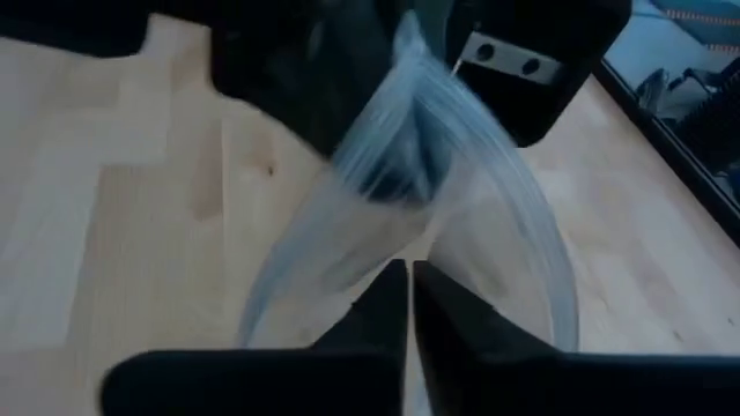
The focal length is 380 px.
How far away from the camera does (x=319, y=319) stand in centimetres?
24.6

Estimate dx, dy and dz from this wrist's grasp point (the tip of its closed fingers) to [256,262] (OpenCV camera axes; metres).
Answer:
(-0.093, 0.019, 0.153)

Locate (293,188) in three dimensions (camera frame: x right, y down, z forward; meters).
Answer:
(-0.066, -0.017, 0.307)

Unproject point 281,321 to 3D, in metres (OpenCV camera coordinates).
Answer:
(-0.059, 0.072, 0.240)

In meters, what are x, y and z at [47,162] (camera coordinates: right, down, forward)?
(-0.238, -0.034, 0.270)

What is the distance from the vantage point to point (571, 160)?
420mm

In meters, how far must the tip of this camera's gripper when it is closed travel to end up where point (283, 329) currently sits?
0.16

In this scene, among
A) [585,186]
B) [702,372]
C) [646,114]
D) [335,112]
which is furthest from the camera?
[646,114]

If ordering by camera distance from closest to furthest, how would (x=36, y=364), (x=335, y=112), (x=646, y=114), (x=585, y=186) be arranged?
1. (x=335, y=112)
2. (x=36, y=364)
3. (x=585, y=186)
4. (x=646, y=114)

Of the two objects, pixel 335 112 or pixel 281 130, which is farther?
pixel 281 130

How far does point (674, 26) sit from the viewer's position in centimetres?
317.5

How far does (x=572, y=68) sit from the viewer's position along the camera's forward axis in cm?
13.9

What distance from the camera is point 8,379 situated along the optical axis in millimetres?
194

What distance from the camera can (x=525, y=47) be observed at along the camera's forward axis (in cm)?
13.3

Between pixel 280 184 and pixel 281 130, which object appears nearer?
pixel 280 184

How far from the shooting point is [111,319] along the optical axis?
0.22 metres

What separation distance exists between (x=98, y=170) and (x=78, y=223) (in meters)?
0.05

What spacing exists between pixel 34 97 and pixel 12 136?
0.143 feet

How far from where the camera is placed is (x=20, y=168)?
262mm

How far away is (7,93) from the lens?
0.30 metres

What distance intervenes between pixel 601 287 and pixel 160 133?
39.8 cm

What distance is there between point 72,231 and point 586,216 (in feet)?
1.41

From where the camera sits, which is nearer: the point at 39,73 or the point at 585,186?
the point at 39,73

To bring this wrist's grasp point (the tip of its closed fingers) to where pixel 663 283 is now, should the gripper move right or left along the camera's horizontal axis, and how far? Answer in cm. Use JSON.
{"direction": "right", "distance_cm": 25.7}

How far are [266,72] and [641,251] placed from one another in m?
0.40

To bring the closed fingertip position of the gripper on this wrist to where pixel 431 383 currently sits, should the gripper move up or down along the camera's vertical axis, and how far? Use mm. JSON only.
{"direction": "down", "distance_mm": 20}
